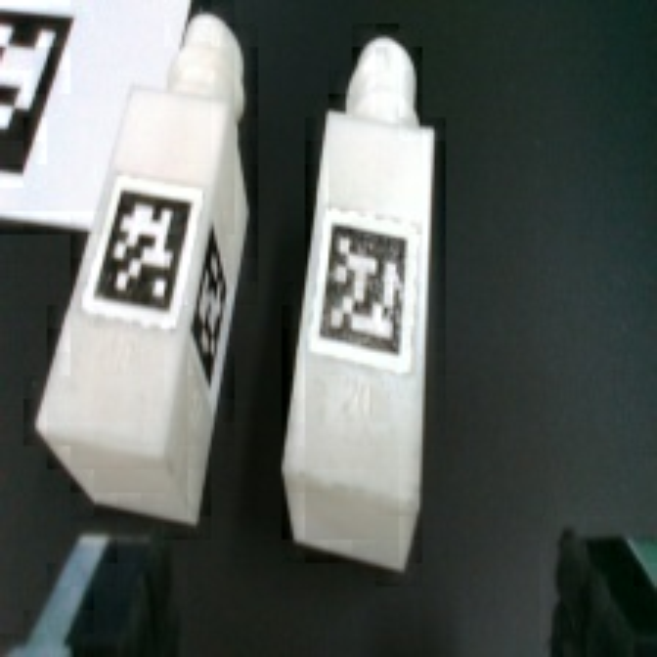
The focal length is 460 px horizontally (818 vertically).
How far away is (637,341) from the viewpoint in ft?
0.477

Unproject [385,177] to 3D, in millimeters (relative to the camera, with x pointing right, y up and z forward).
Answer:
(14, 22, 124)

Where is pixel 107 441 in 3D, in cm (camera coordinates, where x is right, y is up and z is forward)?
(-5.1, -1.5, 10.5)

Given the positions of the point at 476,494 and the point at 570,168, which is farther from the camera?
the point at 570,168

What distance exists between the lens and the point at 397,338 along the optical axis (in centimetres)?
11.0

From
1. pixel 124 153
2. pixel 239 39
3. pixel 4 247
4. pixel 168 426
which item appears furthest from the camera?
pixel 239 39

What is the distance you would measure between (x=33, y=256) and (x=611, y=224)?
19.6cm

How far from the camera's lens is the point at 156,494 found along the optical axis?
0.392 feet

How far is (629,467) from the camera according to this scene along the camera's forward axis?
134 mm

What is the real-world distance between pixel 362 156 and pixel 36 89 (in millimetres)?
135

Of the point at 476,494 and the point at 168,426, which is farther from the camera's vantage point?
the point at 476,494

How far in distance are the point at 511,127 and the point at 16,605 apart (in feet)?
0.587

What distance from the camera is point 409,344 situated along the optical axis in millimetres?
109

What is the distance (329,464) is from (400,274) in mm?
33

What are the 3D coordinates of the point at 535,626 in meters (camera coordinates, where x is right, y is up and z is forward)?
(0.053, -0.045, 0.122)

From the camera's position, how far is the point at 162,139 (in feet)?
0.431

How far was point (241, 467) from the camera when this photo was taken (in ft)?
0.444

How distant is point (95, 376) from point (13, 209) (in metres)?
0.083

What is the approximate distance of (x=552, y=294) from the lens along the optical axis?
151 millimetres

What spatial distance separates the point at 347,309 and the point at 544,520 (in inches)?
2.63

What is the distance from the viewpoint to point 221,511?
0.432ft

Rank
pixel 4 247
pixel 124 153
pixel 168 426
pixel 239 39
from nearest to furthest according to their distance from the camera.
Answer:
1. pixel 168 426
2. pixel 124 153
3. pixel 4 247
4. pixel 239 39

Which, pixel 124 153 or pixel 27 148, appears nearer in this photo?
pixel 124 153
